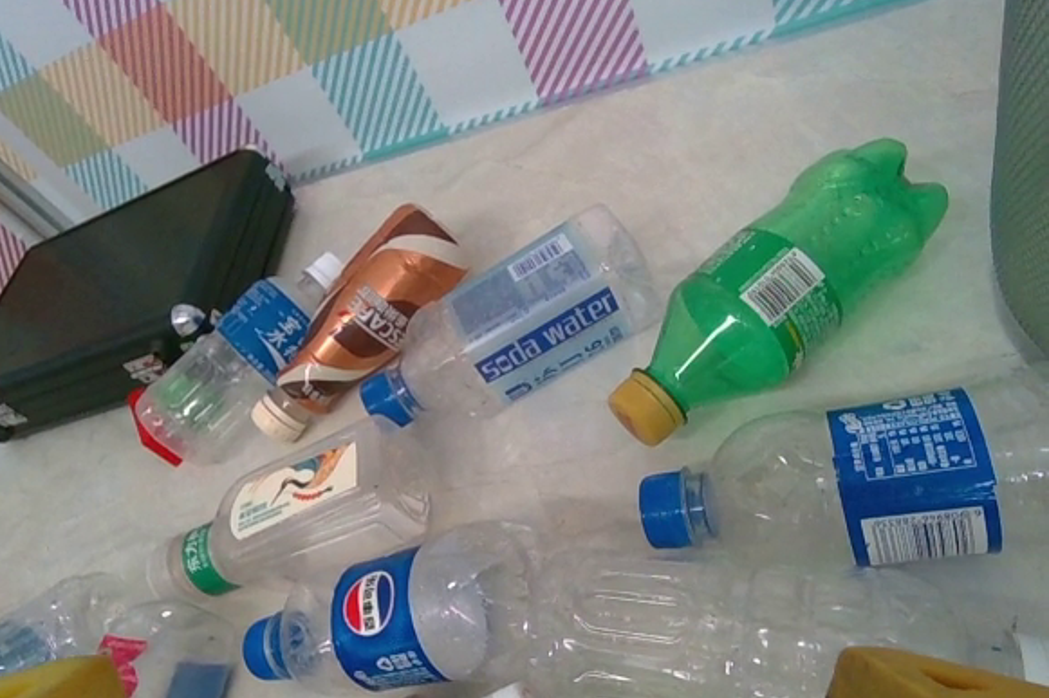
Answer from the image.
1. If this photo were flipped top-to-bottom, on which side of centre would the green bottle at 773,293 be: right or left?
right
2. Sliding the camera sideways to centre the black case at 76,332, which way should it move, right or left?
left
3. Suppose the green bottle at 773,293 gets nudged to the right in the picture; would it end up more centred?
no
